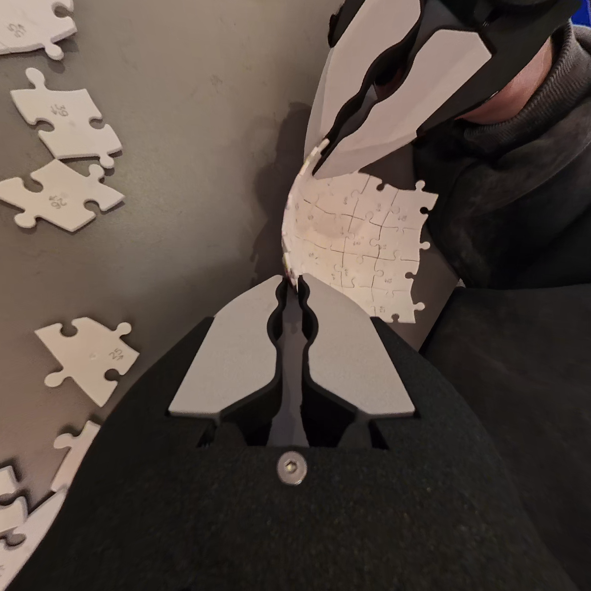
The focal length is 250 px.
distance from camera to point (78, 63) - 11.4 cm
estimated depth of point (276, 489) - 4.6 cm
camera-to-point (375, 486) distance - 4.6 cm
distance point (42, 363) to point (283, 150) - 17.8 cm
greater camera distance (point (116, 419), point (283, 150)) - Point (283, 150)
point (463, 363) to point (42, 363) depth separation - 12.6 cm
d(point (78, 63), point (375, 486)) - 19.4 cm
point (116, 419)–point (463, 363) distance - 26.3 cm
